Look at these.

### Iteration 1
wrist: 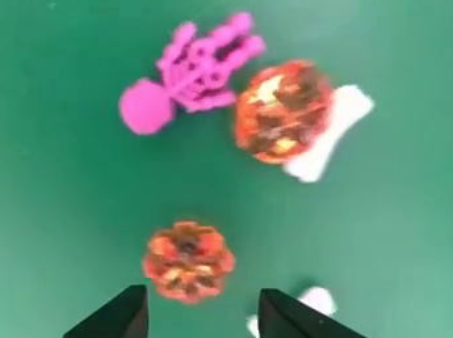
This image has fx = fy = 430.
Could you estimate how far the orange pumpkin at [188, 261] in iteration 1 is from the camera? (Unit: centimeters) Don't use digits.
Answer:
eleven centimetres

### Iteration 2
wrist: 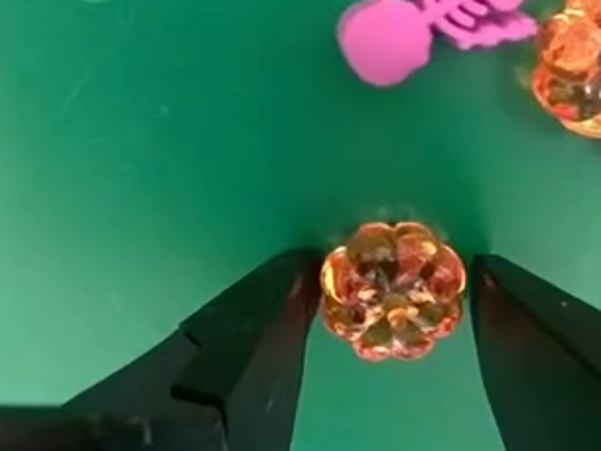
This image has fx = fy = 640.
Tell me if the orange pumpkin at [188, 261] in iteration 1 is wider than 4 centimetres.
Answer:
no
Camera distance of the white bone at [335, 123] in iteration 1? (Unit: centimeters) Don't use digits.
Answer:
ten centimetres
